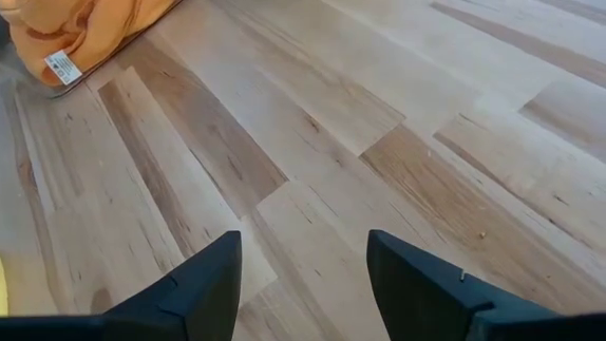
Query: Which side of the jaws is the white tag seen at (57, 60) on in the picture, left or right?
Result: left
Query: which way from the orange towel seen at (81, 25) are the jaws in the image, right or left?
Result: right
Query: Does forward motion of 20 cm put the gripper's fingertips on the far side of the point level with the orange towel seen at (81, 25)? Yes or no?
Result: no
